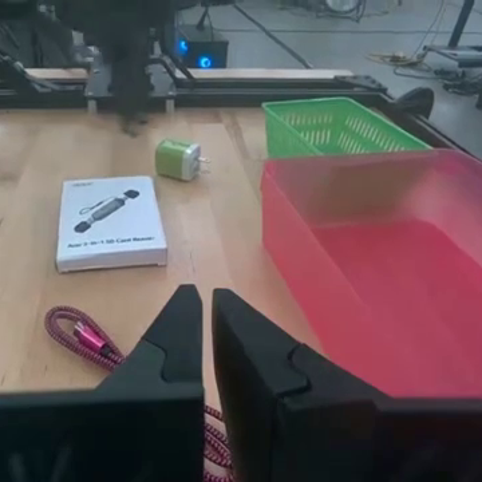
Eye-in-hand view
To retreat from the pink bin located at (421, 268), should a gripper at the image's centre head left or right in the picture?
left

Is less or more of the pink bin located at (421, 268) found on the photo's right half than on its left half?
more

